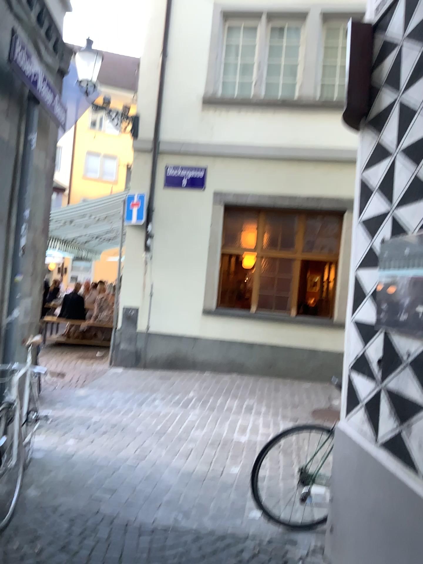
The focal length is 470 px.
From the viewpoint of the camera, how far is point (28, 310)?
11.4 ft

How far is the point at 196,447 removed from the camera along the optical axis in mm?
4258

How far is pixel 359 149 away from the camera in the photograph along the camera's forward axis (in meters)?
2.58

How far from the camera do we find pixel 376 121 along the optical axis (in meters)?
2.36

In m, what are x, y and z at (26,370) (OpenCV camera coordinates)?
(-1.11, 0.57, 2.82)

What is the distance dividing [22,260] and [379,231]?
7.81 ft

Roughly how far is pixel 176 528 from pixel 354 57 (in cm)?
287

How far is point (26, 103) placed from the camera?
10.8 feet

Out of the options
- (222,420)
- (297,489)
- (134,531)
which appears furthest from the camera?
(222,420)

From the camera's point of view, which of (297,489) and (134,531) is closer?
(134,531)

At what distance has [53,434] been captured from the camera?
13.8 feet

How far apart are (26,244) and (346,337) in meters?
2.29

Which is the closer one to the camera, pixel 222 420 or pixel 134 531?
pixel 134 531

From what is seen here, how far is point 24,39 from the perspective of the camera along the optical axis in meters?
2.98

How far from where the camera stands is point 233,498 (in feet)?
10.7

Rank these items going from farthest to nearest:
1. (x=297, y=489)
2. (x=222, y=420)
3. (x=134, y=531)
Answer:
(x=222, y=420), (x=297, y=489), (x=134, y=531)

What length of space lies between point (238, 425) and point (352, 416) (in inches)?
104

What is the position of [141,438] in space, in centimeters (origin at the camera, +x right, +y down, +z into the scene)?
(-65, 151, 436)

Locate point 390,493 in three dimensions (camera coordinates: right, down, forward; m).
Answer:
(0.72, 0.87, 1.88)

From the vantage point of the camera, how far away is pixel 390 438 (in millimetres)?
1963

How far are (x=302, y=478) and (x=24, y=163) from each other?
116 inches

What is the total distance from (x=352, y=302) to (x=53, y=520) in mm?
2098
